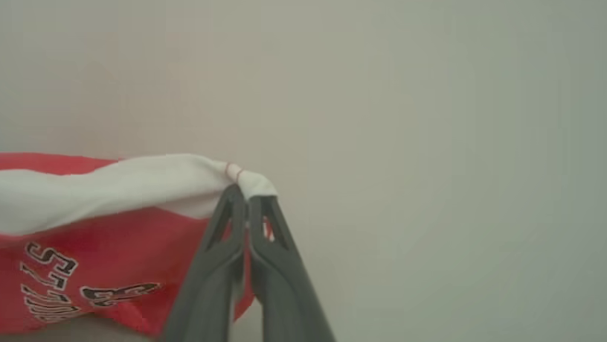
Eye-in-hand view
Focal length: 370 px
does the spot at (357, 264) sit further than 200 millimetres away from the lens Yes
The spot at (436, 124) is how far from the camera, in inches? I'd say 11.6 inches.
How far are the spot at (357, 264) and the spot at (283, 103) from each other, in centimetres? ~16.4 centimetres
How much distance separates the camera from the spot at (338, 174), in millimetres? Close to 320 millimetres.
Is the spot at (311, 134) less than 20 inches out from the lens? Yes
